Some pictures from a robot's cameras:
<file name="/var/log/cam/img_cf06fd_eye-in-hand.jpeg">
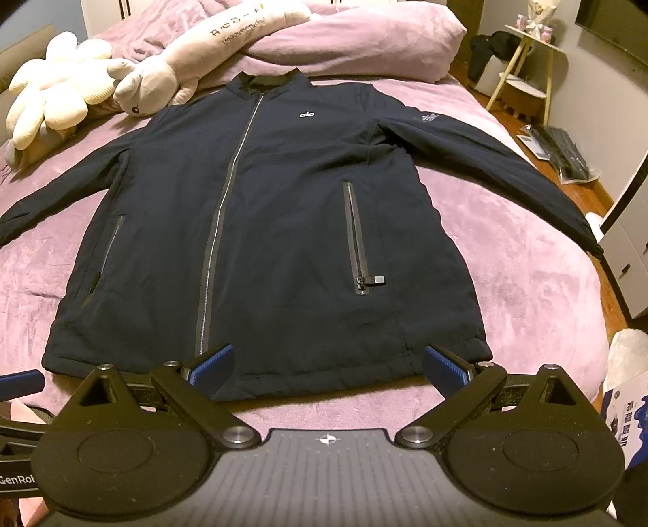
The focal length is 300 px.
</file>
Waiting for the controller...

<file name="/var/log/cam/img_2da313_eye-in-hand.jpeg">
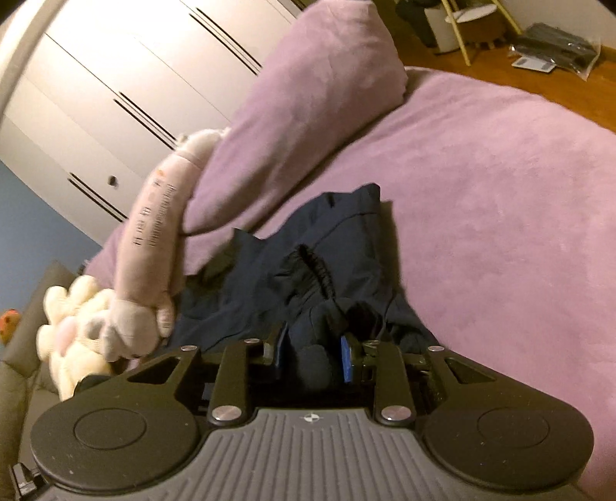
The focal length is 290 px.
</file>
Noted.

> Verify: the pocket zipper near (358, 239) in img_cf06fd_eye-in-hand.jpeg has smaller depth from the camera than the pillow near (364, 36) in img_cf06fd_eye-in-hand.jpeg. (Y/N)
Y.
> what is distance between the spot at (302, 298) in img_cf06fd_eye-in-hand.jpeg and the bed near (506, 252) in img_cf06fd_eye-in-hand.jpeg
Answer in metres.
0.267 meters.
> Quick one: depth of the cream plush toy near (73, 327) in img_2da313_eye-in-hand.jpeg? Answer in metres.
0.720 meters.
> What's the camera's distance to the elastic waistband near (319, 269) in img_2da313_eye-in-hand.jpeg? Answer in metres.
0.270 meters.
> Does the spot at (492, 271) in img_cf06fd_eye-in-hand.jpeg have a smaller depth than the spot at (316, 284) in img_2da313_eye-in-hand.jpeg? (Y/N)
N.
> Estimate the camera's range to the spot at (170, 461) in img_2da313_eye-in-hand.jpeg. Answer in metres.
0.038 meters.
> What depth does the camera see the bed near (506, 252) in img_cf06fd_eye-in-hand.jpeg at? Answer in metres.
0.346 meters.
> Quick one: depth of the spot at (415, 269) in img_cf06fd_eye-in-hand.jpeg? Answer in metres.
0.318 meters.
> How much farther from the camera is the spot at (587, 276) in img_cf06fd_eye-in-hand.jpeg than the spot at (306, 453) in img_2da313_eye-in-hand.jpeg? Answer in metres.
0.287 meters.
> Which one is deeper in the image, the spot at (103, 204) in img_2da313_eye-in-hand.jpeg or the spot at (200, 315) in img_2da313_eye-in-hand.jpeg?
The spot at (103, 204) in img_2da313_eye-in-hand.jpeg.
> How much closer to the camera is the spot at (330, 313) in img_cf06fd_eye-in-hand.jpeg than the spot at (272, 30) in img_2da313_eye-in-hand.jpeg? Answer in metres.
1.142 meters.
